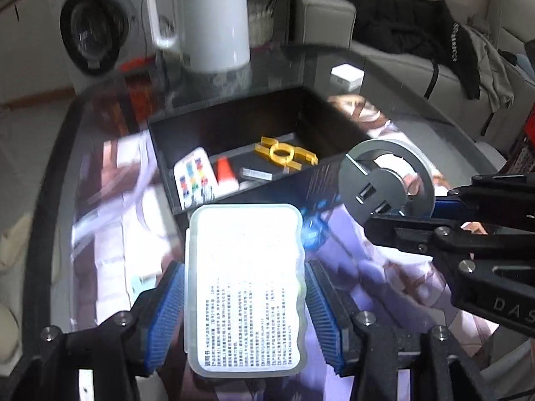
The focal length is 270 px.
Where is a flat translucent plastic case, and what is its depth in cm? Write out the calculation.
Position in the image: (244, 291)
Edge pixels: (184, 291), (306, 291)
Span in pixels = 306 − 184 = 122 px
True span ≈ 5.2 cm
Depth = focal length × true span / span in pixels = 270 × 5.2 / 122 = 11.5 cm
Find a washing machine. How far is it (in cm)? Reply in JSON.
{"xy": [96, 27], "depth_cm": 94.9}
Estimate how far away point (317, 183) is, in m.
0.199
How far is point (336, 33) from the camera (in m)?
0.758
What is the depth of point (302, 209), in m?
0.217
